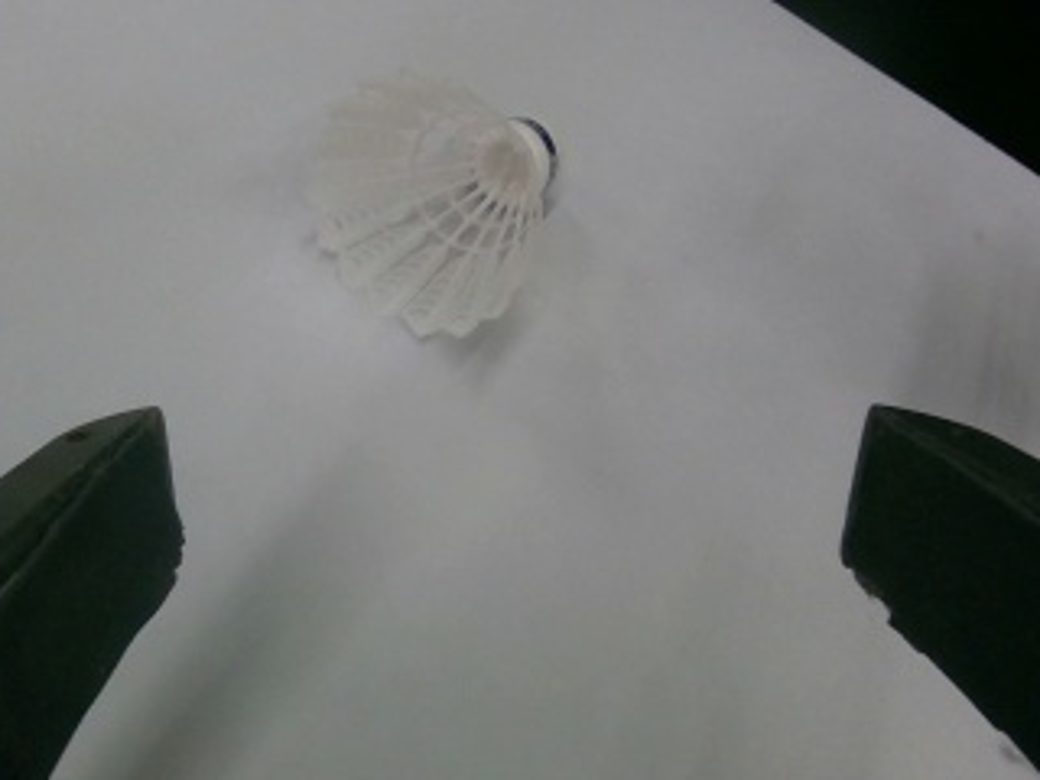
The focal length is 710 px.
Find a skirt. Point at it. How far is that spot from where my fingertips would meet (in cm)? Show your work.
Where the fingertips would meet: at (500, 436), depth ≈ 11.4 cm
Skirt: at (427, 229), depth ≈ 21.2 cm
Forward = object depth - fingertip depth = 21.2 - 11.4 = 9.8 cm
Right of the fingertips ≈ -1.3 cm
Down from the fingertips ≈ -5.6 cm
Distance = √(forward² + right² + down²) = √(9.8² + (-1.3)² + (-5.6)²) = 11.4 cm
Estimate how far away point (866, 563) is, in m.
0.076
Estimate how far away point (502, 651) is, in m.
0.155
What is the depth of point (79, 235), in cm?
17.6
